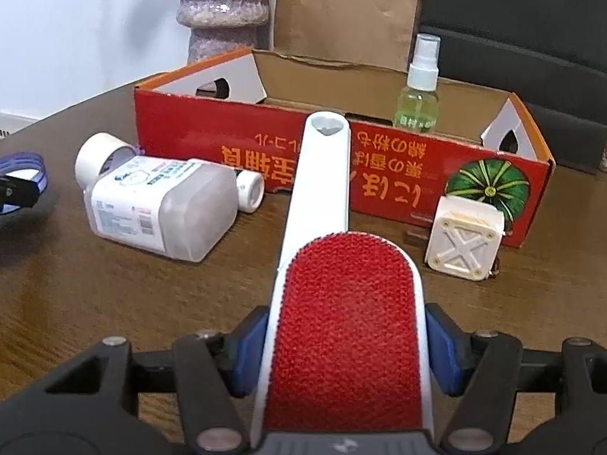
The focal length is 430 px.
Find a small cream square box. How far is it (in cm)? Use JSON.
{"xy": [464, 238], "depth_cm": 25.2}
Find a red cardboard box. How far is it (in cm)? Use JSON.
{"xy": [394, 181], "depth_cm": 30.0}
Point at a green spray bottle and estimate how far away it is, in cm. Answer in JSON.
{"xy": [418, 97], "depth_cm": 31.2}
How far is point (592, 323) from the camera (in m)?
0.236
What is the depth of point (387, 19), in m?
0.504
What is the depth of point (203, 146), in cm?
32.6
